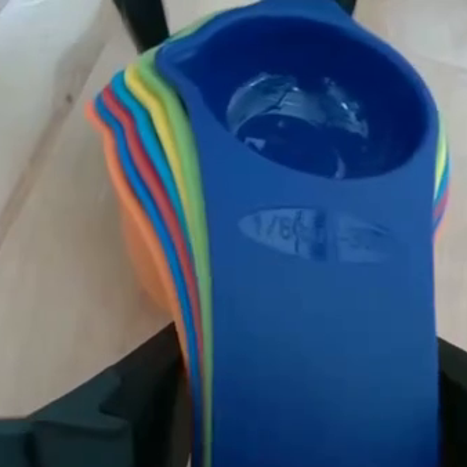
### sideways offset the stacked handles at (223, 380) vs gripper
Left: 1.3cm

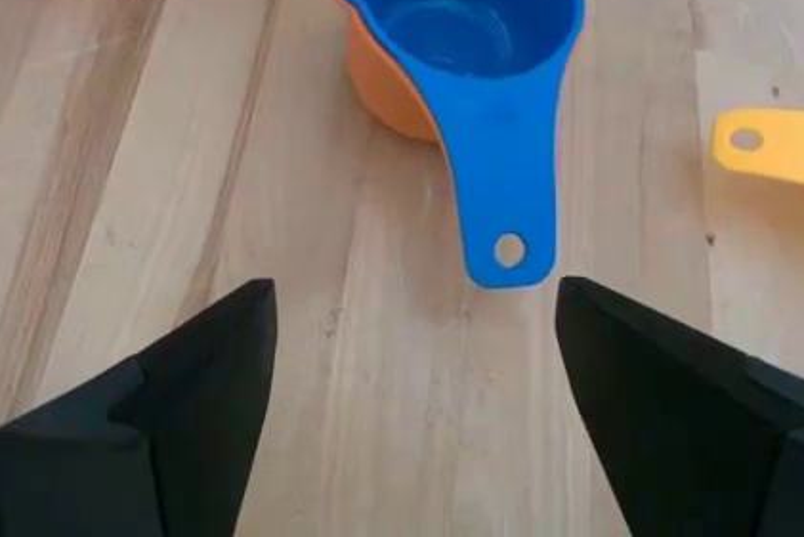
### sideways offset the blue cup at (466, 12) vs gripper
Right: 3.5cm

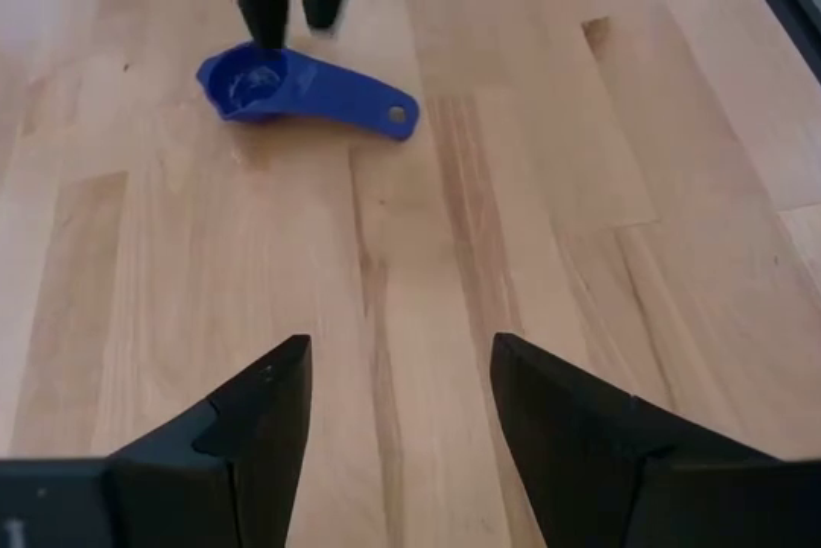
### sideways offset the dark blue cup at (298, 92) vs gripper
Left: 4.3cm

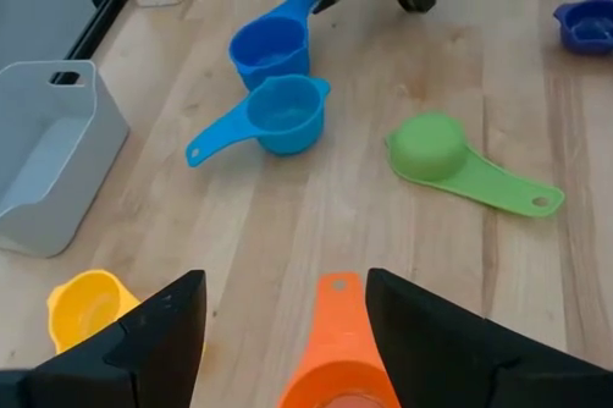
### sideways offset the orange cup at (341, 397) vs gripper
Right: 4.5cm

